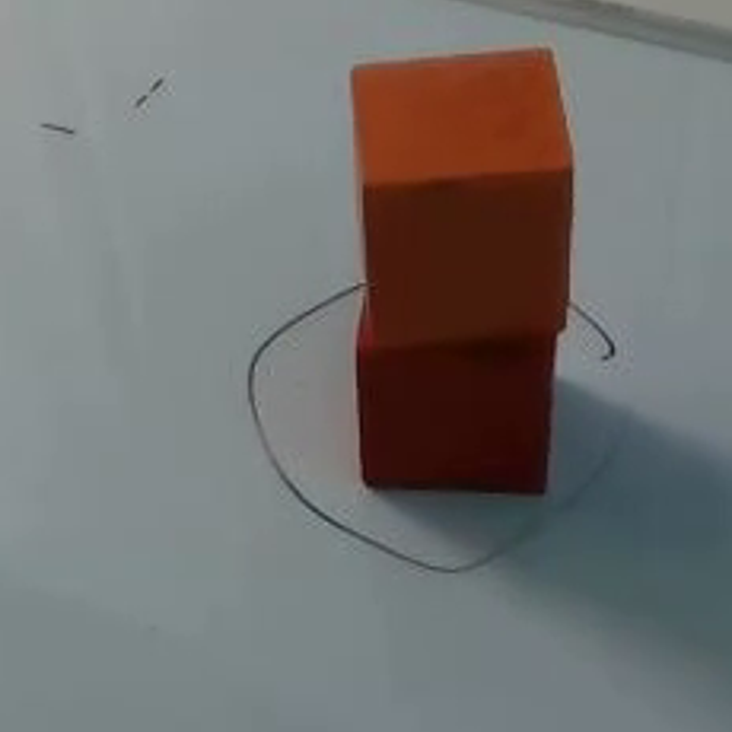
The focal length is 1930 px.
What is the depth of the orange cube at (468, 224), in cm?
46.4
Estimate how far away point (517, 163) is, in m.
0.449
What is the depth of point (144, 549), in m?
0.523
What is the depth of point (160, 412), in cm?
55.8
